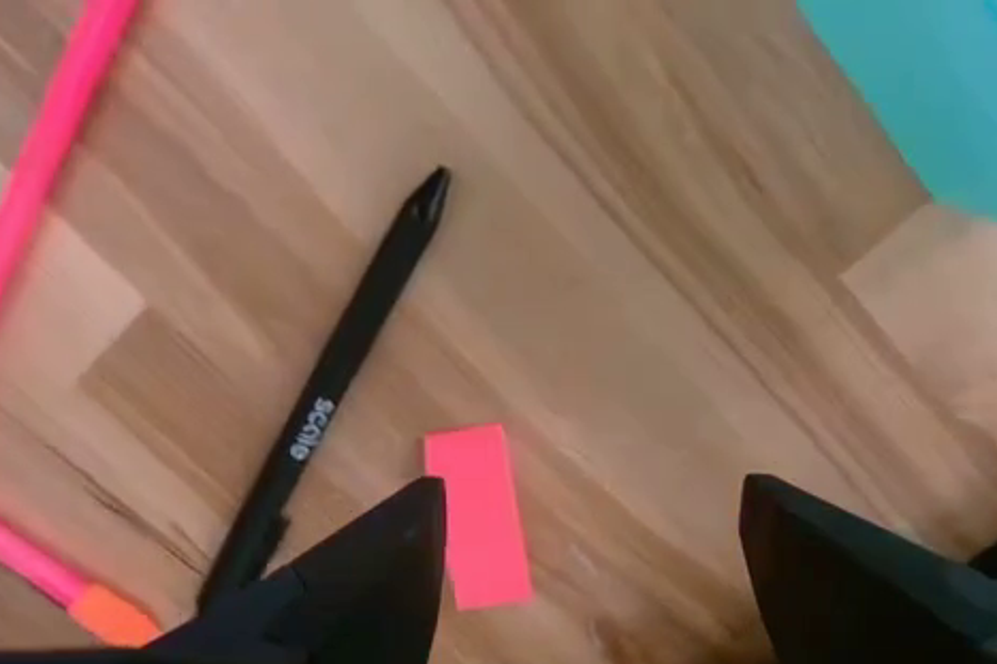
> Which horizontal side of the pink eraser does the robot's hand occupy in the photo?
right
> Hey, how would you shift the black pen at <327, 417> so it ends up where the pink eraser at <477, 543> is? Use the camera's left/right, up/down and forward/back.
3.7 cm to the right, 3.5 cm down, 1.4 cm forward
